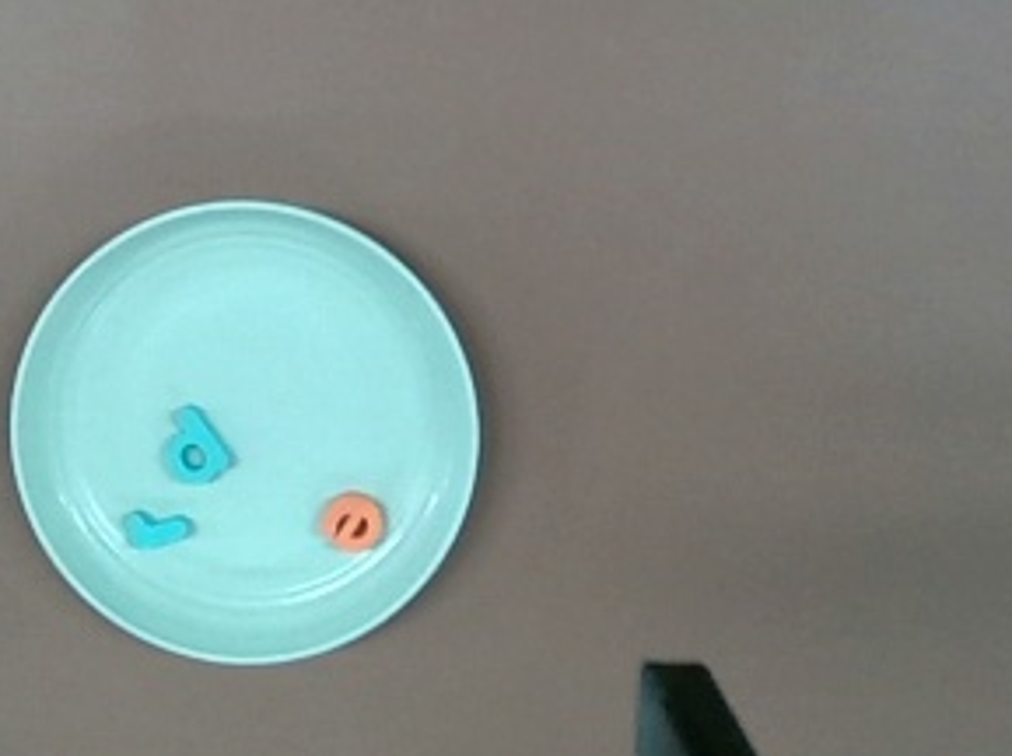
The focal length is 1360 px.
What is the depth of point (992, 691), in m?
0.58
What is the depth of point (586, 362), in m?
0.58
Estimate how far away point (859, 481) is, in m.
0.58
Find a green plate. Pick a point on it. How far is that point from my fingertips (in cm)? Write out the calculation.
Where the fingertips would meet: pixel (252, 691), depth ≈ 16.4 cm
Green plate: pixel (267, 316), depth ≈ 58.7 cm
Ahead = object depth - fingertip depth = 58.7 - 16.4 = 42.3 cm
Right of the fingertips ≈ -2.1 cm
Down from the fingertips ≈ -0.8 cm
Straight-line distance = √(ahead² + right² + down²) = √(42.3² + (-2.1)² + (-0.8)²) = 42.4 cm
